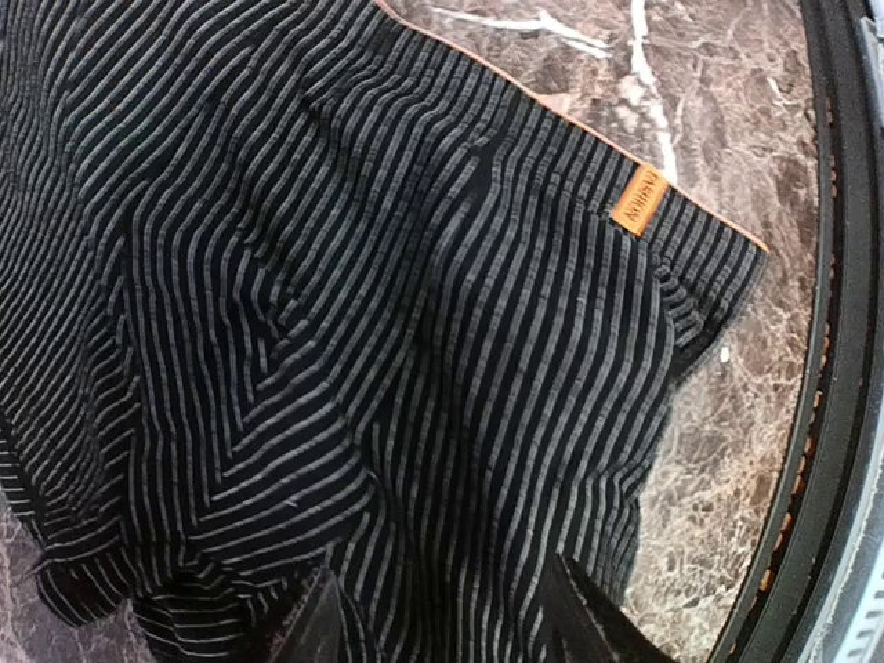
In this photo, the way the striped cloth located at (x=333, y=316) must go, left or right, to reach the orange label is right.
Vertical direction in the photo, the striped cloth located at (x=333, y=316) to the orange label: up.
